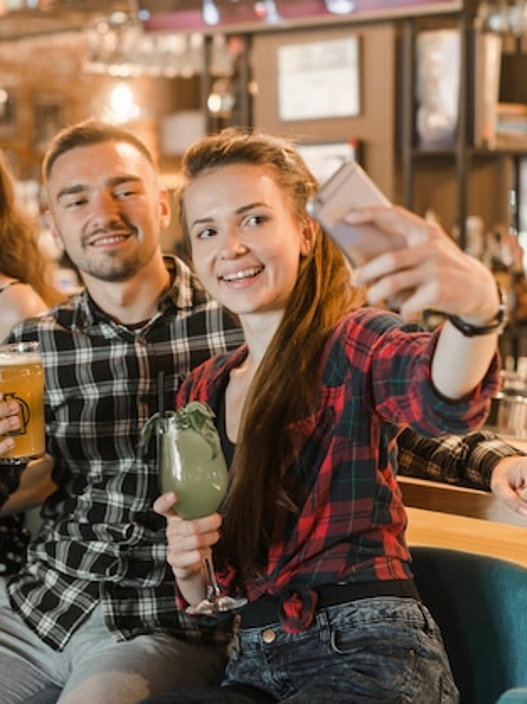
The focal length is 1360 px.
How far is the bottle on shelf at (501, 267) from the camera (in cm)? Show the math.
Edges: (517, 238), (510, 320)
Real span ≈ 32.1 cm
Span in the image = √((517 - 510)² + (320 - 238)²) = 82 px
Distance = focal length × real span / span in the image = 1360 × 32.1 / 82 = 532.4 cm
